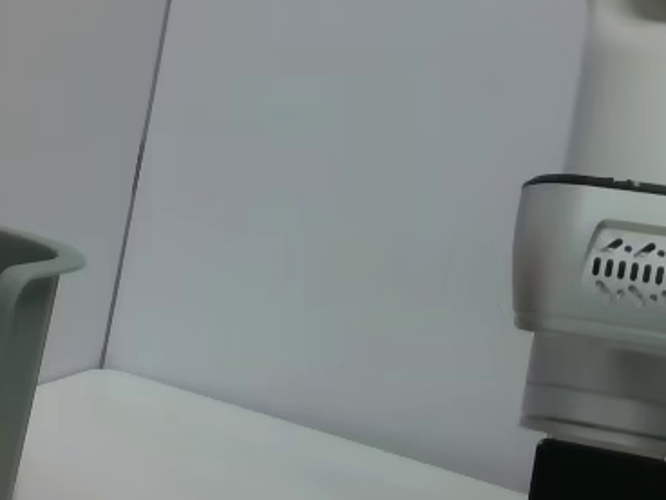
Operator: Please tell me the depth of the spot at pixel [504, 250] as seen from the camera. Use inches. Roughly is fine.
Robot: The spot at pixel [504, 250] sits about 36in away.
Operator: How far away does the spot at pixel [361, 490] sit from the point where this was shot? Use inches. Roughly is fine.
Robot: 32in from the camera.
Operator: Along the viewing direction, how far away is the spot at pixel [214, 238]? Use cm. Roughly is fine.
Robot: I'd say 95cm.
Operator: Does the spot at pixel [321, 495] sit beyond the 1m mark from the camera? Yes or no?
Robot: no
